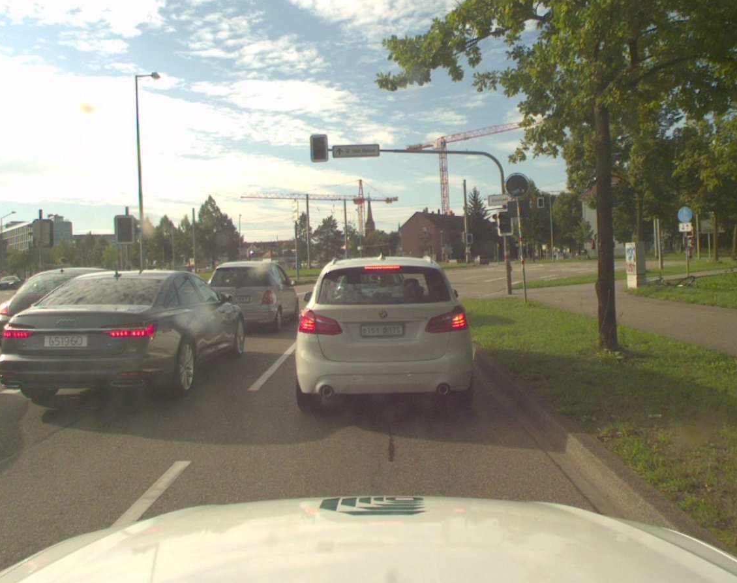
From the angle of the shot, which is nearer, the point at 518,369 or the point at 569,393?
the point at 569,393

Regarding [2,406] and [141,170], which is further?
[141,170]

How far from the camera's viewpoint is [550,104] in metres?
9.30

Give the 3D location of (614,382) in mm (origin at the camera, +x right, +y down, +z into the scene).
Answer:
(2534, 907, 6597)

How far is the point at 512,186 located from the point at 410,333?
12.1 metres

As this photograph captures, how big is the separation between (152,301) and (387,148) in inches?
679

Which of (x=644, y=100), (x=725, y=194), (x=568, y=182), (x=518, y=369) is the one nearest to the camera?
(x=518, y=369)

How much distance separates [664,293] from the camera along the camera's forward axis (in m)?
17.2

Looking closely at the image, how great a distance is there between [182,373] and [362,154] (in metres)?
17.3

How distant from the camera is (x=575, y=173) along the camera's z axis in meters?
31.3

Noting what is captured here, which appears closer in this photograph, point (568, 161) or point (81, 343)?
point (81, 343)

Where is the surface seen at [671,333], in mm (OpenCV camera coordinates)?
(4814, 640, 10131)

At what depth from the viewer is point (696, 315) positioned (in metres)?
12.4

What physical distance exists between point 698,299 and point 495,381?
974 centimetres

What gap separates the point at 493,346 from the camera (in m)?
9.54

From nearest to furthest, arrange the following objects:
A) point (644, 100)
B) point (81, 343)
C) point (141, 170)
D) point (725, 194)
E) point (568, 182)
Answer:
point (81, 343) < point (644, 100) < point (141, 170) < point (568, 182) < point (725, 194)

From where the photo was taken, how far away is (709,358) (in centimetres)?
748

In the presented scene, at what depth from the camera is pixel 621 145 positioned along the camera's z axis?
33788mm

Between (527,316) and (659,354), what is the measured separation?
17.8ft

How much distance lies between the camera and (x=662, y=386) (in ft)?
20.7

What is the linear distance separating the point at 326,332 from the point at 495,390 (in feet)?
8.13

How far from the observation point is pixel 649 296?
1784 centimetres

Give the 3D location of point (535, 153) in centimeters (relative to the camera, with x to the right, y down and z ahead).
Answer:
(271, -222, 1016)
